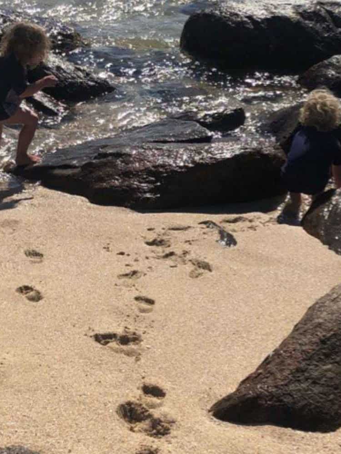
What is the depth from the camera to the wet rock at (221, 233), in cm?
586.7
